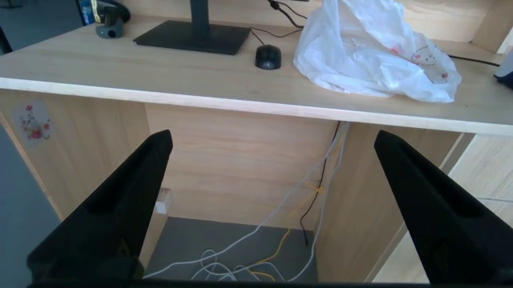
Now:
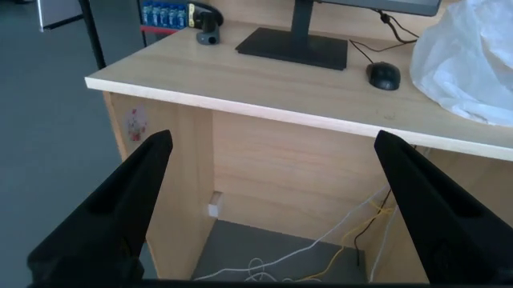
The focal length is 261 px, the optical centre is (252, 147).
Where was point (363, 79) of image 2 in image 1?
[251, 61]
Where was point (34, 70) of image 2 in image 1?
out of view
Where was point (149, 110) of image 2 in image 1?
[51, 105]
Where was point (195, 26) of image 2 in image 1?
[101, 21]
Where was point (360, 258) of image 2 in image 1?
[308, 237]
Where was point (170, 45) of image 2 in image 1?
[68, 40]
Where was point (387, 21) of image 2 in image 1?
[277, 7]
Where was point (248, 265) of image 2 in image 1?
[201, 257]
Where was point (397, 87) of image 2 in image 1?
[278, 66]
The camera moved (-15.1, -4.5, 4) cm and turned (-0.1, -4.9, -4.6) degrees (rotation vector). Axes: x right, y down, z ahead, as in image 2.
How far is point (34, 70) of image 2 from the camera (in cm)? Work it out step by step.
In image 1: out of view, so can't triangulate
Depth by eye: about 233.3 cm
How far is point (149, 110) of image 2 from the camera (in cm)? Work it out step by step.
In image 1: (51, 105)
Lens distortion: small
With the camera's turn undone = (51, 105) rotated by (0.1, 4.9, 4.6) degrees = (88, 93)
Shift in x = 88 - 149 = -61 px
Pixels from centre = 88 - 252 = -164 px
Depth = (focal length * move right - pixels from centre * move ahead) / shift = (261 * (-15.1) - (-164) * 4) / (-61) = (-3941.1 - (-656)) / (-61) = -3285.1 / (-61) = 53.9 cm
